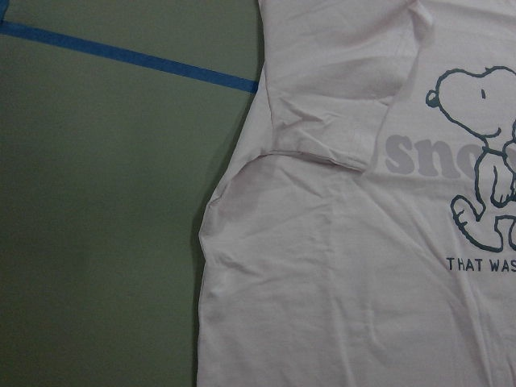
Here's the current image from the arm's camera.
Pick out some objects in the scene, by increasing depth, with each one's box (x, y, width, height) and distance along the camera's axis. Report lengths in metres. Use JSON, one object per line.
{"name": "blue tape", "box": [0, 21, 258, 72], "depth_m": 0.263}
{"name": "light pink t-shirt", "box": [198, 0, 318, 387], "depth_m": 0.294}

